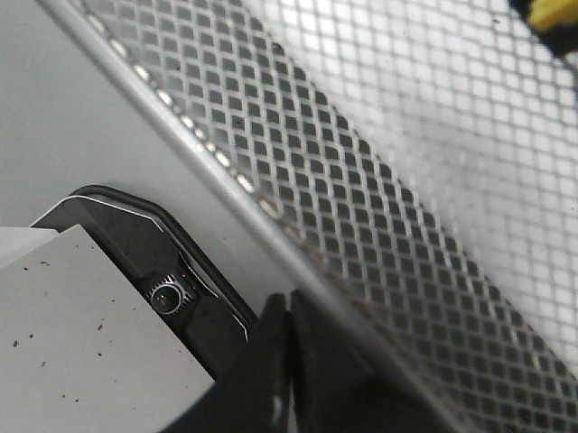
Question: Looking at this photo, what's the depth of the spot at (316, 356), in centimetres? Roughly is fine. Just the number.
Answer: 8

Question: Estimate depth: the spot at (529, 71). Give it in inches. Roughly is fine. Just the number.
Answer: 6

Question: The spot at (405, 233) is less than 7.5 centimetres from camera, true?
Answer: No

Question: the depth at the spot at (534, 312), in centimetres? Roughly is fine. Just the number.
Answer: 15

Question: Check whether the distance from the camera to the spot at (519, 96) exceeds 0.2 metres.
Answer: No

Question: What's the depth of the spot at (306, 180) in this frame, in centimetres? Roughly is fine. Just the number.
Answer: 12

